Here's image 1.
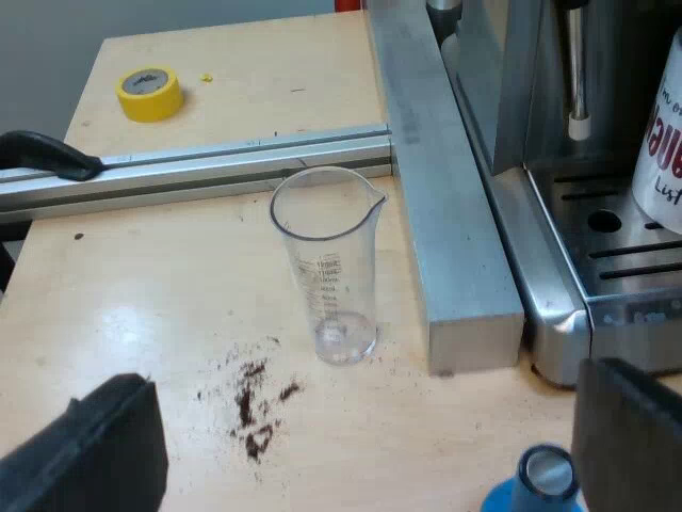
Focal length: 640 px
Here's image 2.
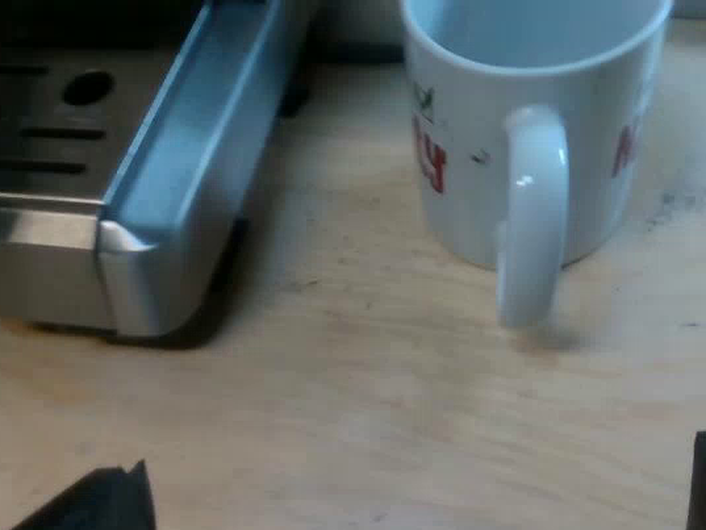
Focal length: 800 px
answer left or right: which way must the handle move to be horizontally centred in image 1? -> Right.
